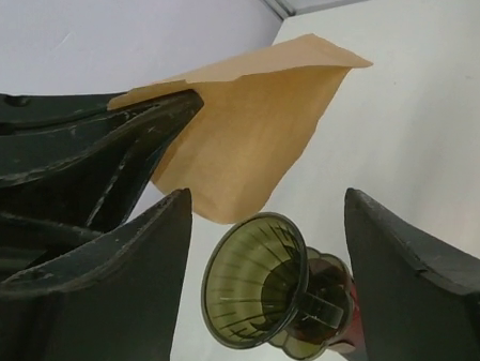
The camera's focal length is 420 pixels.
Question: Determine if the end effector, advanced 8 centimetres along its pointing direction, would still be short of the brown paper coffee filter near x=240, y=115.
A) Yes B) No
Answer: B)

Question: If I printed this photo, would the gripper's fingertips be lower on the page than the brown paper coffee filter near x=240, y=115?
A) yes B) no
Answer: A)

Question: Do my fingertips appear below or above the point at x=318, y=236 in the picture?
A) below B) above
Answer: B)

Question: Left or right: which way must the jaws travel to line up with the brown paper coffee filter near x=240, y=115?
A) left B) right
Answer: A)

